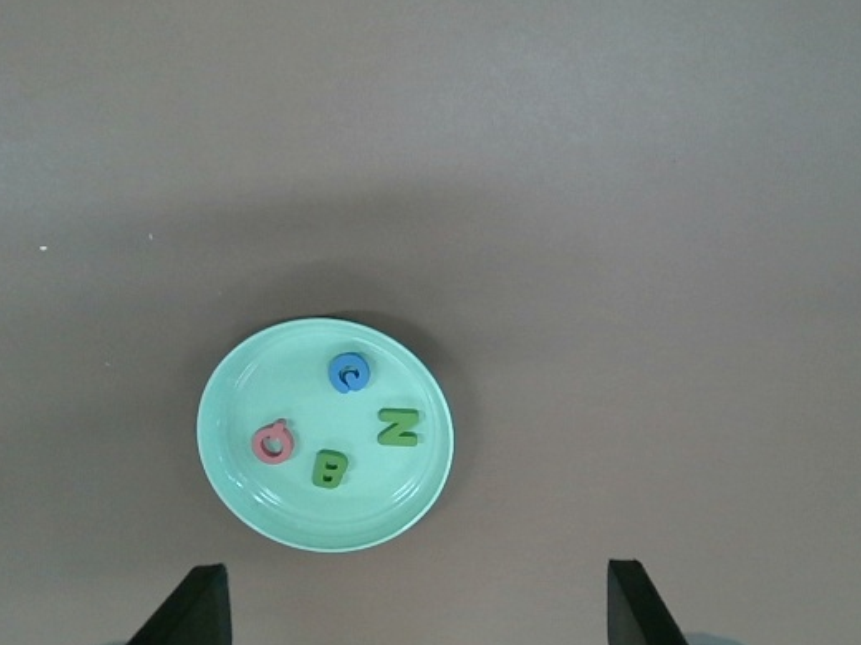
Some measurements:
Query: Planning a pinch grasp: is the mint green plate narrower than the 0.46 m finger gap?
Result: yes
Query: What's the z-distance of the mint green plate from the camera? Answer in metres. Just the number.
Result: 0.503
